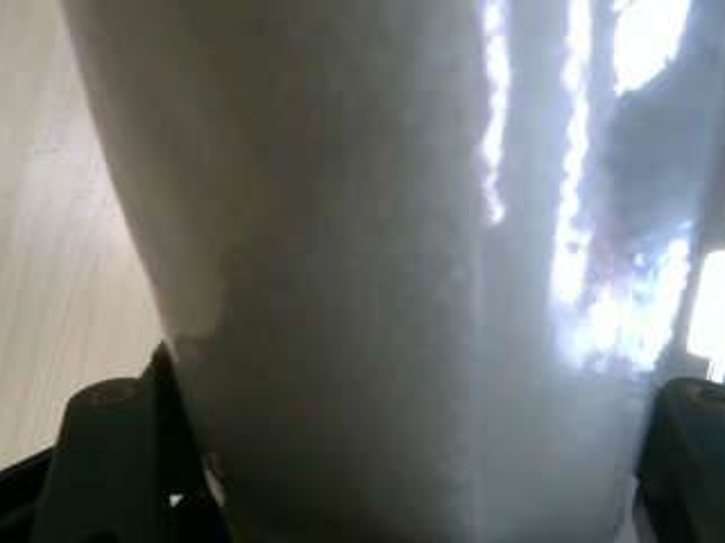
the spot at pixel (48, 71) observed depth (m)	0.196
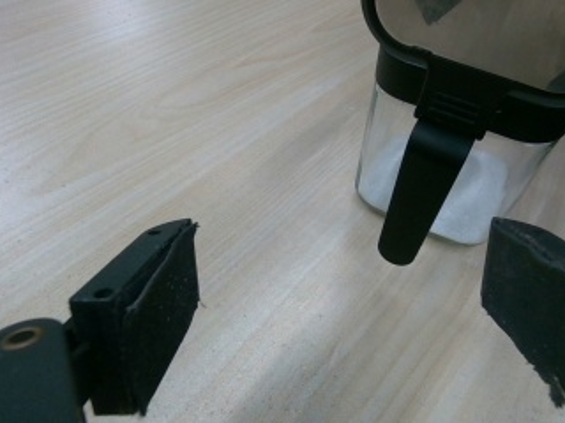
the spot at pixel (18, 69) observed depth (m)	0.276
